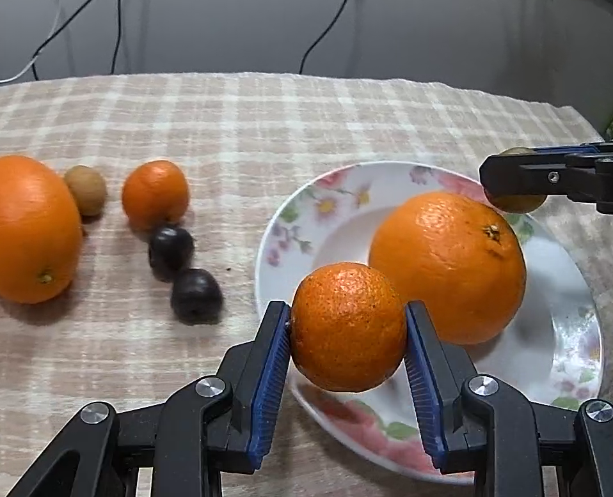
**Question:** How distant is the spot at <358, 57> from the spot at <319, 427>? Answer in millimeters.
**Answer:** Roughly 482 mm.

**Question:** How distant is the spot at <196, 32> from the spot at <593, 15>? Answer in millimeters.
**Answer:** Roughly 641 mm.

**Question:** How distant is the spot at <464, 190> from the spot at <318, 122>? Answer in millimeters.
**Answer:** Roughly 127 mm.

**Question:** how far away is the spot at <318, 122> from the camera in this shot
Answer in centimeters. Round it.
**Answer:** 29 cm from the camera.

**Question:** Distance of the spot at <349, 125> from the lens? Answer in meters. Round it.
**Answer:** Around 0.30 m.

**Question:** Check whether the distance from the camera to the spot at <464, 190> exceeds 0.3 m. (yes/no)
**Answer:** no

